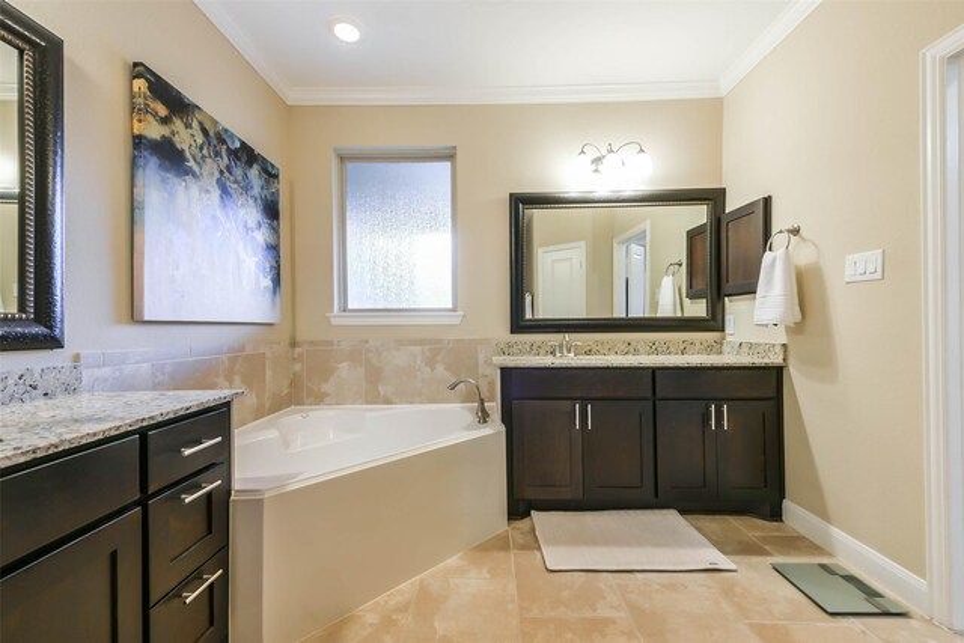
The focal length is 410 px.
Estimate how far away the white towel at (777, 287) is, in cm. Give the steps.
Edge pixels: (779, 248), (779, 325)
Actual size ≈ 37.1 cm
Apparent size = 325 − 248 = 77 px
Depth = focal length × actual size ÷ apparent size = 410 × 37.1 ÷ 77 = 197.5 cm
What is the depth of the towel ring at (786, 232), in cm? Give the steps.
Edge pixels: (765, 245), (800, 227)
Actual size ≈ 20.0 cm
Apparent size = √((800 − 765)² + (245 − 227)²) = 39 px
Depth = focal length × actual size ÷ apparent size = 410 × 20.0 ÷ 39 = 210.3 cm
